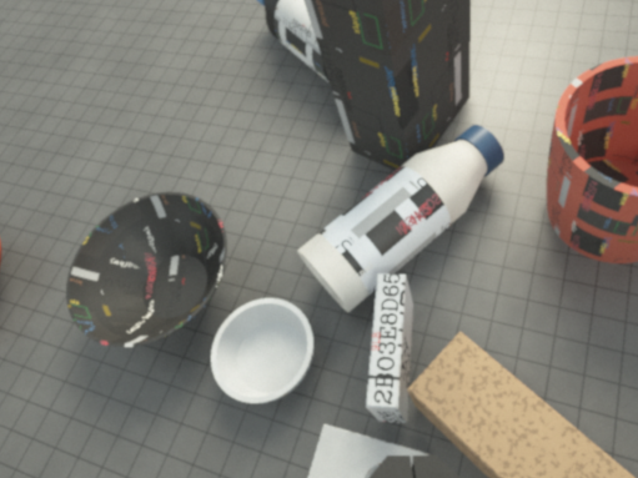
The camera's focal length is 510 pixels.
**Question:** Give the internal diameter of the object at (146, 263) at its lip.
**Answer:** 10 cm

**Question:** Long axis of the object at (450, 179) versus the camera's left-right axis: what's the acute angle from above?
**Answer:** 37 deg

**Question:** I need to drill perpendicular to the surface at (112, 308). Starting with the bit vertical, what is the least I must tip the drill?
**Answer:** 51 deg

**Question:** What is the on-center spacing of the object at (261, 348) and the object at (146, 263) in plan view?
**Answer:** 9 cm

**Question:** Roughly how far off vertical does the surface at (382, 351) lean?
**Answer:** 90 deg

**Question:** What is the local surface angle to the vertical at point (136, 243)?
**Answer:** 39 deg

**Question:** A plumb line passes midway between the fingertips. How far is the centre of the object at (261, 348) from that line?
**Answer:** 11 cm

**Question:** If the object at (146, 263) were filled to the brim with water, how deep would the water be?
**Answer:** 3 cm

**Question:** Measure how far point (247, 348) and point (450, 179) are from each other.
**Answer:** 15 cm

